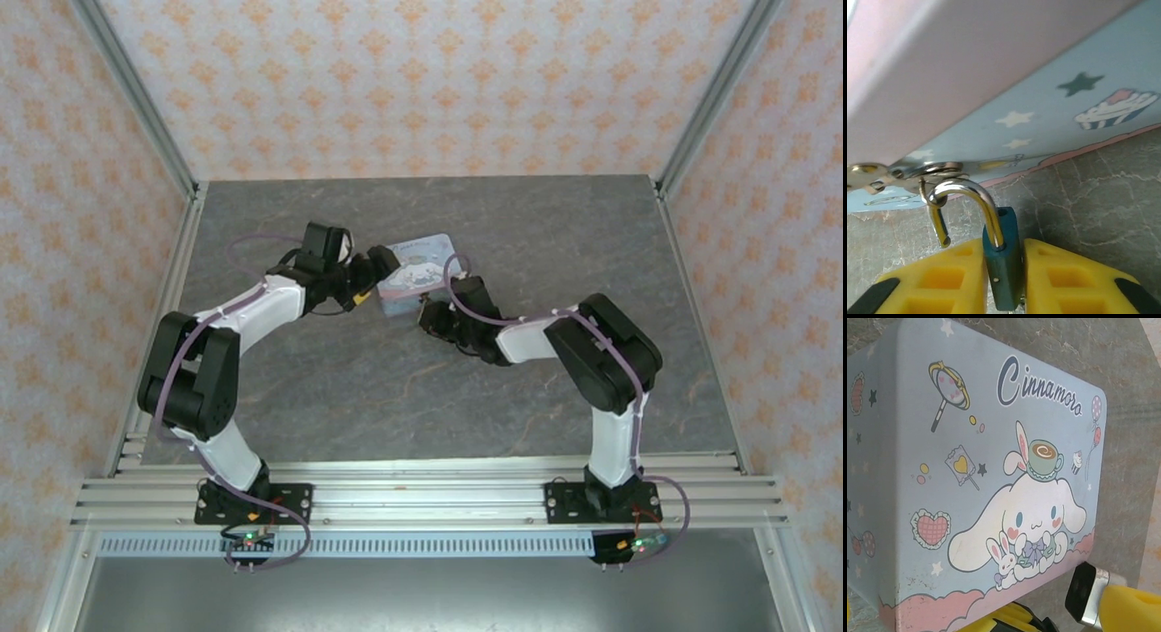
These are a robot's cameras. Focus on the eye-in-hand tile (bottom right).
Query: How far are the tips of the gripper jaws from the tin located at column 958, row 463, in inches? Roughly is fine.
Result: 2 in
